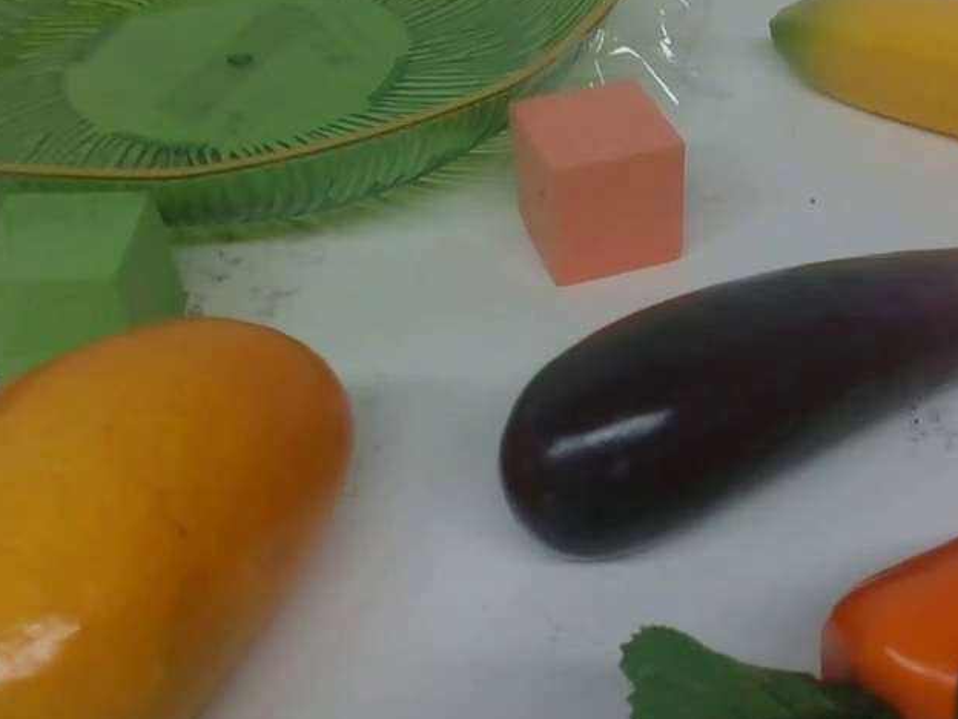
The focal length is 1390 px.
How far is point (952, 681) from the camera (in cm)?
21.7
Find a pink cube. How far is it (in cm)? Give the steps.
Pixel: (597, 145)
Endpoints: (585, 88), (620, 272)
Size in the image = √((620 - 585)² + (272 - 88)²) = 187 px
Actual size ≈ 4.7 cm
Depth = focal length · actual size / size in the image = 1390 · 4.7 / 187 = 34.9 cm
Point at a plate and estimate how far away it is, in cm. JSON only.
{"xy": [229, 25], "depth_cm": 46.1}
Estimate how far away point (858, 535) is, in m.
0.292
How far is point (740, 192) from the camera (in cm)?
38.5
